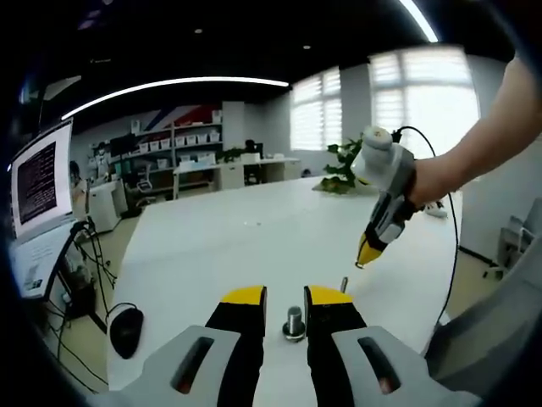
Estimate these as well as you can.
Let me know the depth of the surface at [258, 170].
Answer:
Around 436.7 centimetres
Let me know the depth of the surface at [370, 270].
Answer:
Around 37.3 centimetres
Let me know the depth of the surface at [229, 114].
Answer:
Around 520.6 centimetres
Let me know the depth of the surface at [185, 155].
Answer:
Around 479.1 centimetres
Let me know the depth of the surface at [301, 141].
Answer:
Around 429.2 centimetres
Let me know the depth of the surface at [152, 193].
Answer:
Around 398.9 centimetres
